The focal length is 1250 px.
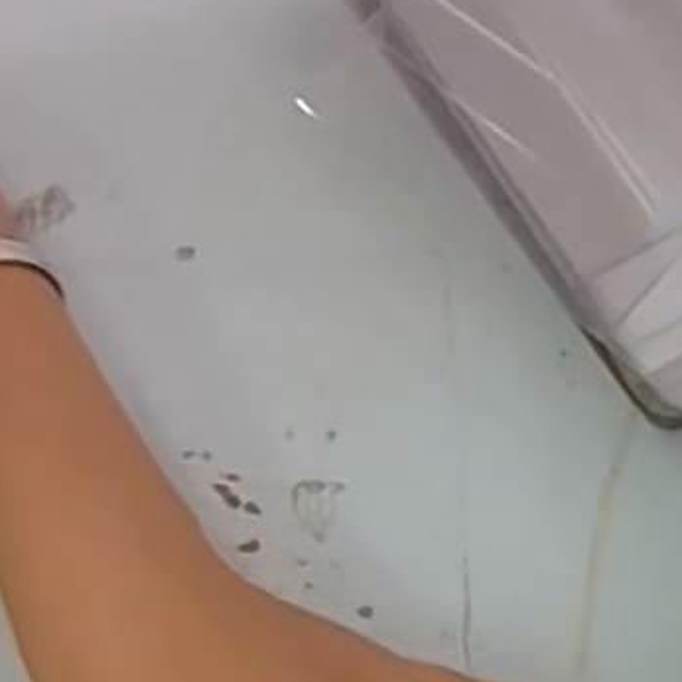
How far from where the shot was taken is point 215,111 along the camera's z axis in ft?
1.34

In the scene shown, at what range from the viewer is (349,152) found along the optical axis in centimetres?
40.2

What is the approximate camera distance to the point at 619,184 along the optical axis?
35.8cm

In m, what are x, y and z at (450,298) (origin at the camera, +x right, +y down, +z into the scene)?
(0.034, -0.013, 0.384)

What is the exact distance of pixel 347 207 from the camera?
1.292 feet

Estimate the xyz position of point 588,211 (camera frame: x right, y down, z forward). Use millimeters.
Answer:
(70, -37, 356)

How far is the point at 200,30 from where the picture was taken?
0.42 metres

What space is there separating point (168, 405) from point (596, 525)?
128 mm

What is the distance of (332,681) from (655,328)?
0.452ft

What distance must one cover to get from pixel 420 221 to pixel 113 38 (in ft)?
0.41

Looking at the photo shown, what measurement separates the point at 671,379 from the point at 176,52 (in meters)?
0.20

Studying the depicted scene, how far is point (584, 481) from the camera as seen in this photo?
1.190 feet

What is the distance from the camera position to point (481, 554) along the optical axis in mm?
349

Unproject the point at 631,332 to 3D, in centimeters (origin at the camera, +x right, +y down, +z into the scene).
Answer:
(8.0, -0.2, 34.5)

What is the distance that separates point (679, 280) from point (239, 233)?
13.3cm

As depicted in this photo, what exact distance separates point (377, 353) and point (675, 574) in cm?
10.6

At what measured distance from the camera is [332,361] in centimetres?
37.1

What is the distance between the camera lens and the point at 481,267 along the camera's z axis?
0.39m
